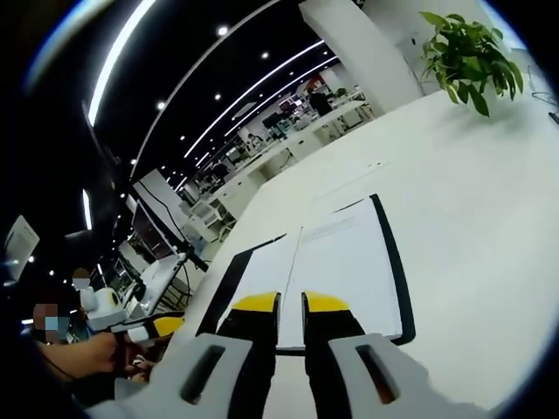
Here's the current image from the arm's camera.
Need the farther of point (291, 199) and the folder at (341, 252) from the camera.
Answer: Point (291, 199).
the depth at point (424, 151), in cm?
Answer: Approx. 36.8 cm.
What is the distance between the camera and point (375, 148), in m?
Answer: Approx. 0.571 m.
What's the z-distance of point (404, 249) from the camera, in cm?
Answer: Approx. 23.4 cm.
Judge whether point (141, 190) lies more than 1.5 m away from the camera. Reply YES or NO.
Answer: YES.
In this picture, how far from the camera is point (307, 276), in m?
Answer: Approx. 0.313 m.
